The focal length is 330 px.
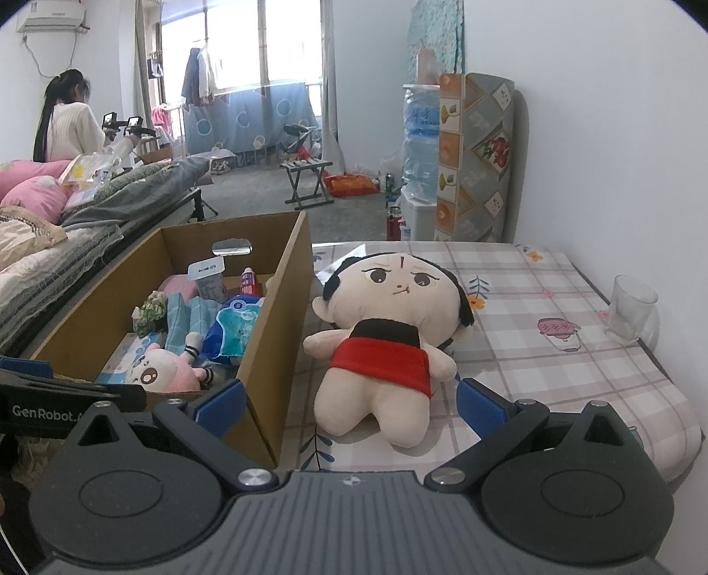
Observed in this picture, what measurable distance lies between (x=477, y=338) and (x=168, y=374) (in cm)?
35.4

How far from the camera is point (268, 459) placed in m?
0.253

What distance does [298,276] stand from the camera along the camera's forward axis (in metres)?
0.410

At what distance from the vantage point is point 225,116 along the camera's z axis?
10.704 feet

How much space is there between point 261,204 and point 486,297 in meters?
2.120

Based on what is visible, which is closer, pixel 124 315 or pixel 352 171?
pixel 124 315

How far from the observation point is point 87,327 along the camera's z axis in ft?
1.063

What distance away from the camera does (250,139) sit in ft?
11.346

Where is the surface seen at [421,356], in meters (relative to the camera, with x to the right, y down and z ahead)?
(0.059, 0.046, 0.280)

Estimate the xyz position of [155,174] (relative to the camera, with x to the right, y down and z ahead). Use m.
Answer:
(-0.714, -0.465, 0.973)

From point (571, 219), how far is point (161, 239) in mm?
795

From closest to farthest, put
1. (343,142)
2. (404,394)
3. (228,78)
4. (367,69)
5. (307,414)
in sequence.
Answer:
(404,394), (307,414), (367,69), (343,142), (228,78)

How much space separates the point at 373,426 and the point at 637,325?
0.383m

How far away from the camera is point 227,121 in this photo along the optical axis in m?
3.309

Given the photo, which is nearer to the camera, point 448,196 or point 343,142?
point 448,196

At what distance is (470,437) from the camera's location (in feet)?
0.878

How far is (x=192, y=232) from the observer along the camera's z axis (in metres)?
0.522
